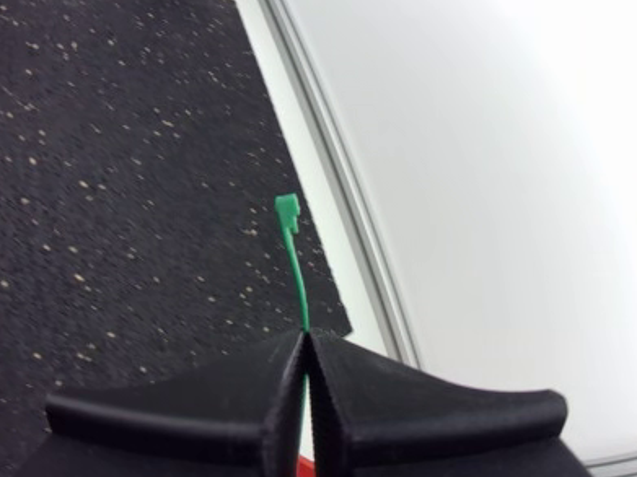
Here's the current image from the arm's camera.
What's the range from the camera to point (127, 171)?
[A] 0.34 m
[B] 0.23 m
-> [A] 0.34 m
Depth reading at point (406, 163)?
[A] 0.39 m
[B] 0.83 m
[C] 0.27 m
[D] 0.57 m
-> [D] 0.57 m
How far is point (212, 258) away from point (465, 165)?
[A] 0.37 m
[B] 0.19 m
-> [A] 0.37 m
Which of these two is further from the camera: point (206, 355), point (535, 207)?
[A] point (206, 355)
[B] point (535, 207)
-> [B] point (535, 207)
Now find how far point (406, 163) is from point (206, 355).
[A] 1.35 m
[B] 2.46 m
[C] 0.41 m
[D] 0.74 m
-> [C] 0.41 m
Judging from the image, how far is point (127, 171) from point (248, 308)?
[A] 0.33 m
[B] 0.20 m
-> [B] 0.20 m
I'd like to know which is nearer the camera: point (212, 258) or point (465, 165).
[A] point (212, 258)
[B] point (465, 165)
-> [A] point (212, 258)
